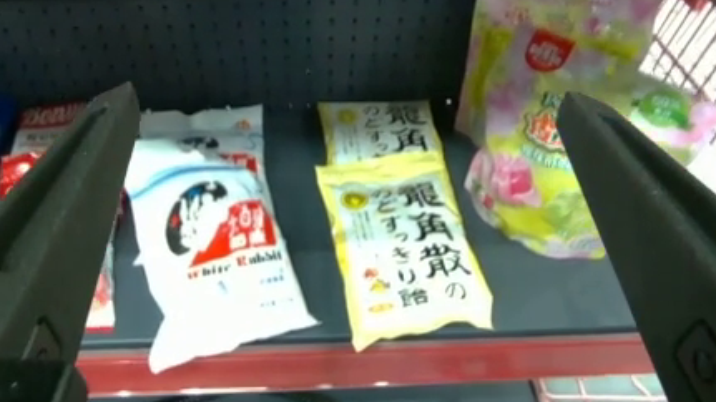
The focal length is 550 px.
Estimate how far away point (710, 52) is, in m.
0.492
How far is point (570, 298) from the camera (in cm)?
49.3
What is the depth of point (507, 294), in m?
0.493
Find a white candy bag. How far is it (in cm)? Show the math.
Pixel: (221, 279)
Opposite edges: (173, 140), (234, 347)
Apparent size = √((234 − 173)² + (347 − 140)²) = 216 px
Real size ≈ 19.3 cm
Depth = focal length × real size / apparent size = 550 × 19.3 / 216 = 49.1 cm
